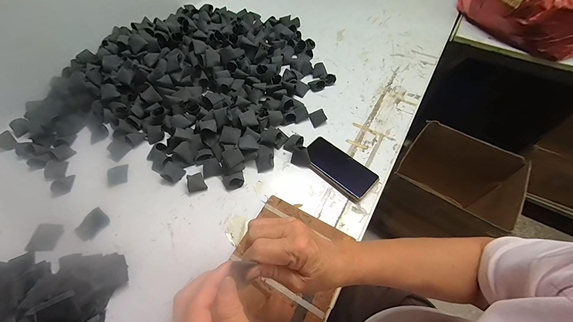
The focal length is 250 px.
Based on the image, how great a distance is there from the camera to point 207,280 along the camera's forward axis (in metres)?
0.198

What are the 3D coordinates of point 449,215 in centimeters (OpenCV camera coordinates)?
(56.3, 19.0, 87.1)

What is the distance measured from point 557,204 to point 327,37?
1207 millimetres

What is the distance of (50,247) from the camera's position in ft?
1.521

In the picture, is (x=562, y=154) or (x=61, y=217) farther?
(x=562, y=154)

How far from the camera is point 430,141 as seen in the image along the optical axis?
3.522 feet

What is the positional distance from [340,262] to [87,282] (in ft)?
1.289

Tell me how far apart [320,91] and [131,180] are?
495 millimetres

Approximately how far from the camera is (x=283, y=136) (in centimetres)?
57.1

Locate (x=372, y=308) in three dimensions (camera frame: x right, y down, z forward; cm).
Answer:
(15.0, 25.7, 43.9)

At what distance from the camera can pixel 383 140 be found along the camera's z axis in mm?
581

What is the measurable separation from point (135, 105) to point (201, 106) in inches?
6.28

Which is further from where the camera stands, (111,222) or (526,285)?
(111,222)

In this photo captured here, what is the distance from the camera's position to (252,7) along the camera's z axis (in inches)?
37.87

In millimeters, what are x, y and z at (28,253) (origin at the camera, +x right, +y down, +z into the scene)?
(-468, 168, 458)

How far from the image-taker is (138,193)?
520mm

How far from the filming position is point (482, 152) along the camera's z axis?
0.959 meters

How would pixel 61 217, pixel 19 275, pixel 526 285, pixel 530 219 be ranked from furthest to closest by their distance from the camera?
pixel 530 219
pixel 61 217
pixel 19 275
pixel 526 285

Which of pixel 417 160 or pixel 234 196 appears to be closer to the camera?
pixel 234 196

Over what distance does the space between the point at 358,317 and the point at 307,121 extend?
0.417m

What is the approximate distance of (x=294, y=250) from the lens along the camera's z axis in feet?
0.734

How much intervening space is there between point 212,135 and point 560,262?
551mm

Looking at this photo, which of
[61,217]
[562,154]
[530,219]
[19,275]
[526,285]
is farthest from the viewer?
[530,219]
